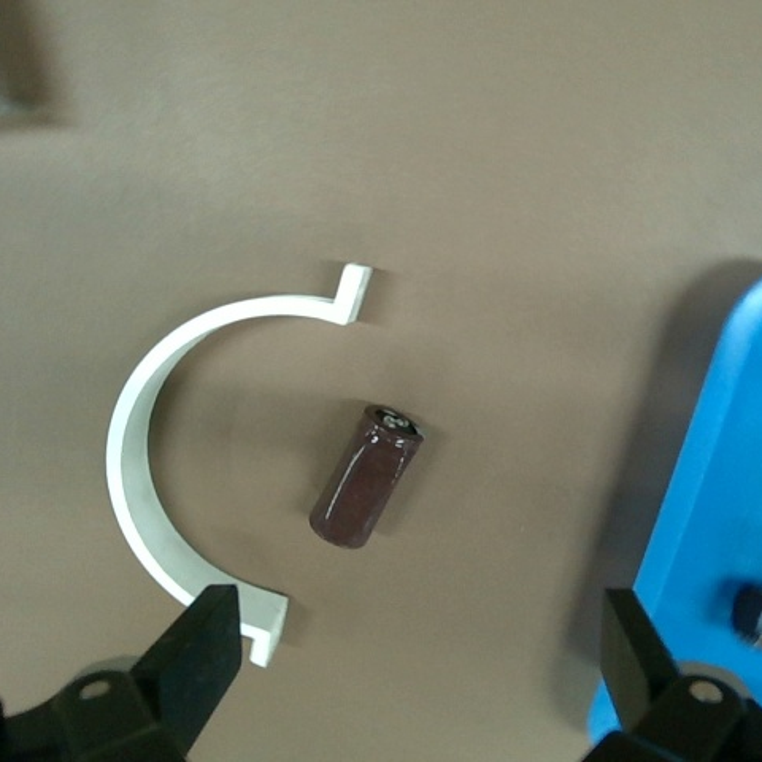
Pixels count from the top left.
The left-right offset of the white curved bracket with respect to the end effector is 12.3 centimetres to the left.
In the tool frame, the brown cylindrical electrolytic capacitor is offset from the fingertips by 2.2 centimetres to the left, 2.9 centimetres up and 10.6 centimetres forward.
Along the gripper's pointing direction, the white curved bracket lies ahead of the fingertips by 12.4 centimetres.
